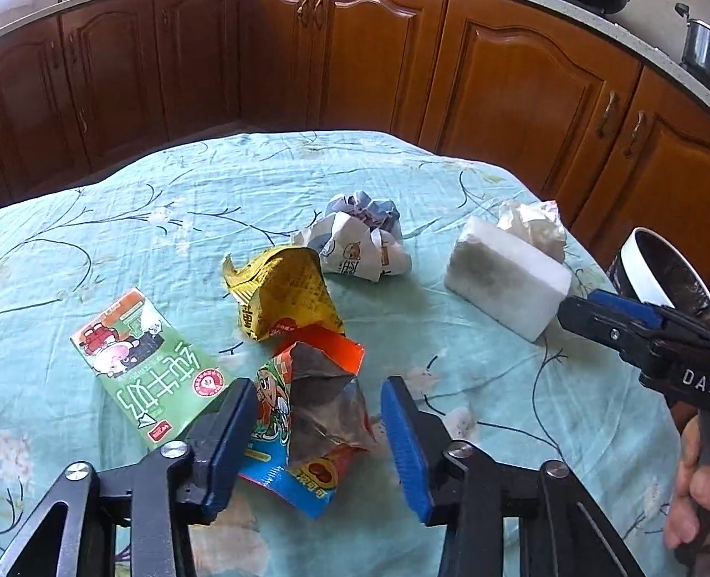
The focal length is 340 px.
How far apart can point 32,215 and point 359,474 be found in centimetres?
36.6

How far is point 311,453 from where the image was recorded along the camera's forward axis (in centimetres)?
12.1

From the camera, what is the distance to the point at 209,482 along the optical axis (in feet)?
0.210

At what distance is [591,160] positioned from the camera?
0.562 meters

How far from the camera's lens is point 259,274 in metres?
0.145

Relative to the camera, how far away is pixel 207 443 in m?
0.073

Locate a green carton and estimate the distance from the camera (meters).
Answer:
(150,366), 0.126 meters

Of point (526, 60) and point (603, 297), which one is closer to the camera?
point (603, 297)

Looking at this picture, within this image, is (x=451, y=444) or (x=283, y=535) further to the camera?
(x=283, y=535)

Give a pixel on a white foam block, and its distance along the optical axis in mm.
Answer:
(507, 281), 196 mm

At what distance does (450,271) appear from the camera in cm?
22.3

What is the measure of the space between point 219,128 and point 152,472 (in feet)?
5.141

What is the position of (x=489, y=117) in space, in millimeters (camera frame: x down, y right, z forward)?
(-396, 324, 686)

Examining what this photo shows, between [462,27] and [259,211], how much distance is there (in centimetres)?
71.5

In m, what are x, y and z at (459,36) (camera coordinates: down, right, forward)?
(-0.580, 0.260, 0.610)

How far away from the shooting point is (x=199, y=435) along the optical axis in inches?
3.03

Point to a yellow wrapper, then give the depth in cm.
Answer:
[282,295], 15.6 cm

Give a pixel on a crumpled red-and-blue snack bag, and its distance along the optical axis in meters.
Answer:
[315, 417], 0.125 meters

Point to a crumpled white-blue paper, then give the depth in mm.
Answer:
(361, 239), 194 mm

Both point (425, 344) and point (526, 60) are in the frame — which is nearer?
point (425, 344)

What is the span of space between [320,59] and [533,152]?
706 mm

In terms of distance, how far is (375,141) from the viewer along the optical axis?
20.15 inches

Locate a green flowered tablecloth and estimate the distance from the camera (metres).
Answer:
[387,572], 0.111 metres
